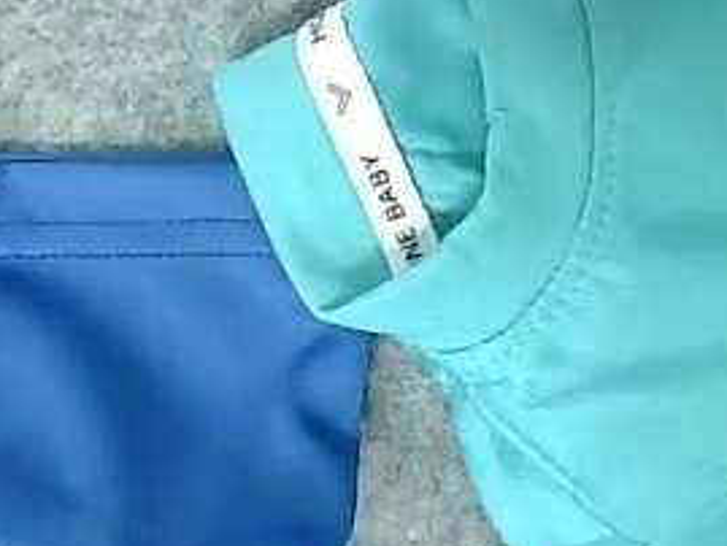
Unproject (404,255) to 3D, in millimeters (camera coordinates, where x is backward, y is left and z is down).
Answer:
(-219, -7, -3)

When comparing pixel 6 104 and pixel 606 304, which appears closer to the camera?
pixel 606 304

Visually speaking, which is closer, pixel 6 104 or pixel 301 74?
pixel 301 74

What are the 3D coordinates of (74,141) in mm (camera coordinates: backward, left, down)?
(-248, 55, -25)

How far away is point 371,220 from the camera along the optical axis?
0.721 feet

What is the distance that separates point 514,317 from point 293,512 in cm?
5.2

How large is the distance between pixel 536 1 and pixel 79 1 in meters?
0.09

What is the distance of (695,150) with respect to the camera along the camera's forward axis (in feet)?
0.68

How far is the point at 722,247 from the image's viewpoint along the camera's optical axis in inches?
7.86

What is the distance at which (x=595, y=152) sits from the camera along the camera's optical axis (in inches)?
8.33

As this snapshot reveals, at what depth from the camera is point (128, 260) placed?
243 millimetres

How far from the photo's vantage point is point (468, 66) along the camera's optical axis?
0.707 ft

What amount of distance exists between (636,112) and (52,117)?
0.11 metres

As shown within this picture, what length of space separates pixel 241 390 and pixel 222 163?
0.04 metres

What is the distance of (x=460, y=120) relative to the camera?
0.709 ft

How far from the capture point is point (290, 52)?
224 millimetres

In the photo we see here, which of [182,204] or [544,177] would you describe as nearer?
[544,177]

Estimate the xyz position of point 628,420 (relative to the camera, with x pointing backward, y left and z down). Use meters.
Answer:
(-0.206, -0.045, 0.025)

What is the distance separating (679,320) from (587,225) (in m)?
0.02

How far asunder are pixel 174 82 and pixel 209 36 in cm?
1.1

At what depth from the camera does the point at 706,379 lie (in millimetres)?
202
